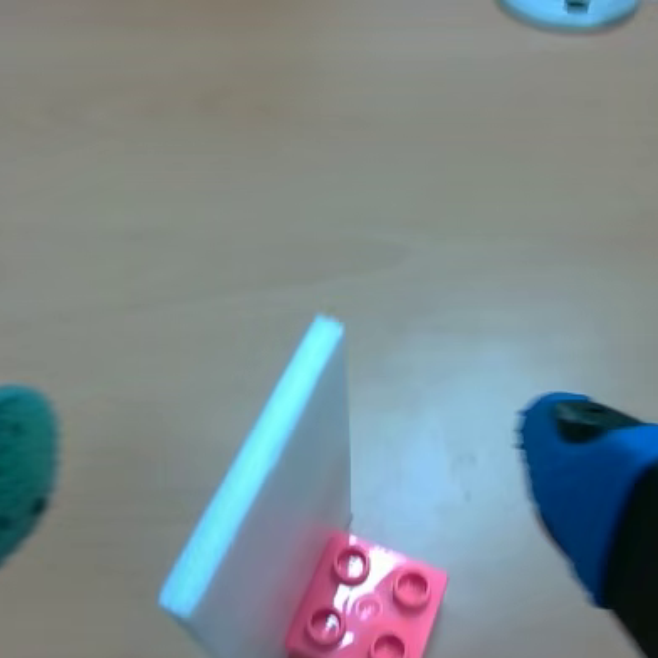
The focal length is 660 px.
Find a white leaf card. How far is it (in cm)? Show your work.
Pixel: (264, 504)
Endpoints: (210, 655), (346, 357)
Apparent size = √((346 − 210)² + (655 − 357)²) = 328 px
True size ≈ 5.5 cm
Depth = focal length × true size ÷ apparent size = 660 × 5.5 ÷ 328 = 11.1 cm
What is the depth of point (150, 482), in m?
0.204
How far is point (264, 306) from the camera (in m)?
0.240
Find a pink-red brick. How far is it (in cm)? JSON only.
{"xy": [370, 613], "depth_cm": 16.0}
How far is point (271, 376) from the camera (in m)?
0.224
